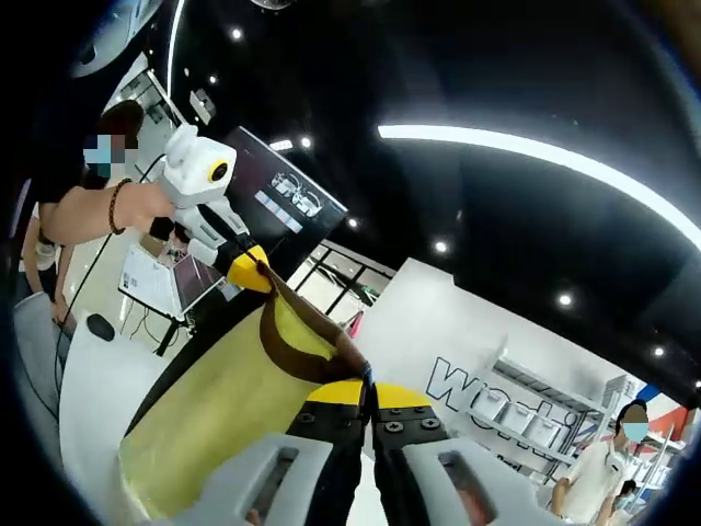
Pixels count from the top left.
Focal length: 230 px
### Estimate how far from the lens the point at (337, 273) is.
15 feet

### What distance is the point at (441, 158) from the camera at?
7 feet

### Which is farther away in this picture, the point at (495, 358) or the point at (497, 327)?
The point at (497, 327)

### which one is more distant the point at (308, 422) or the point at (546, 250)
The point at (546, 250)

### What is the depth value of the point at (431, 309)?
9 feet

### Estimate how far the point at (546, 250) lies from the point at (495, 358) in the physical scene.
5 feet

